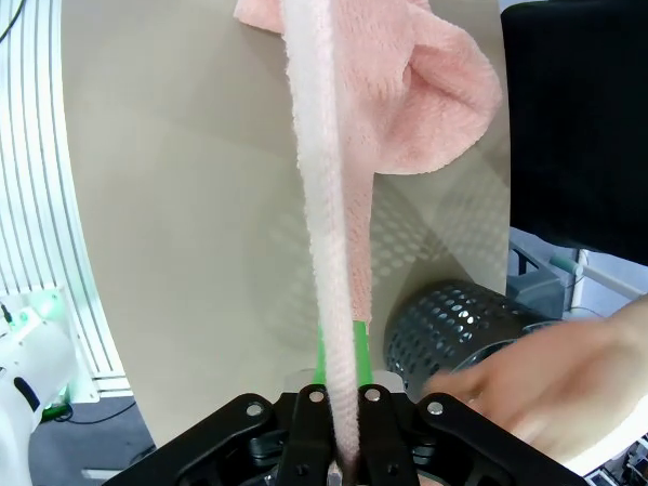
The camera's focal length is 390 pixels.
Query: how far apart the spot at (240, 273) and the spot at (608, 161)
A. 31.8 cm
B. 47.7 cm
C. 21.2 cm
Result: B.
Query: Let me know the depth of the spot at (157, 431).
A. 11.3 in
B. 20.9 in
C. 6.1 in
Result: B.
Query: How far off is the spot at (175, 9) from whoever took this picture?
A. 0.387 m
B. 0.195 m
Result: A.
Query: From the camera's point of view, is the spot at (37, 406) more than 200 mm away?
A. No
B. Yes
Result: B.
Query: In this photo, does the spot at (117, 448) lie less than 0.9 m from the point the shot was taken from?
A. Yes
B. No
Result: B.
